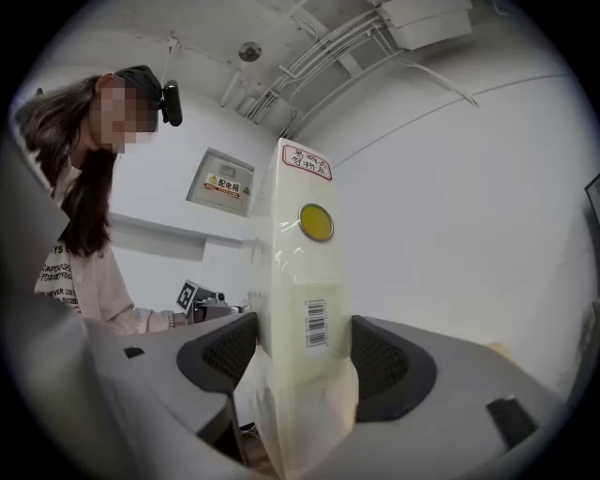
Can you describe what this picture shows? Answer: A fisheye view shows a gripper holding a tall, pale item with a barcode, while a long-haired person in a dark cap stands at the left in a white room with pipes along the ceiling.
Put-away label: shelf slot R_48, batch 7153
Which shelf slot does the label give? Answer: Slot R_48
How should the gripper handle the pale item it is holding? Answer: Keep a gentle, even grip on both sides so it doesn't slip or get crushed.
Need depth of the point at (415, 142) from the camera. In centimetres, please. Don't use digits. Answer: sixty-three centimetres
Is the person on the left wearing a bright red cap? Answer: No, the cap on the person at the left is dark, not bright red.
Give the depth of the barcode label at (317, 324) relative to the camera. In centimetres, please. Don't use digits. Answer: nine centimetres
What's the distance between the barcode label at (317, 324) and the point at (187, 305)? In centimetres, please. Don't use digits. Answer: twenty-nine centimetres
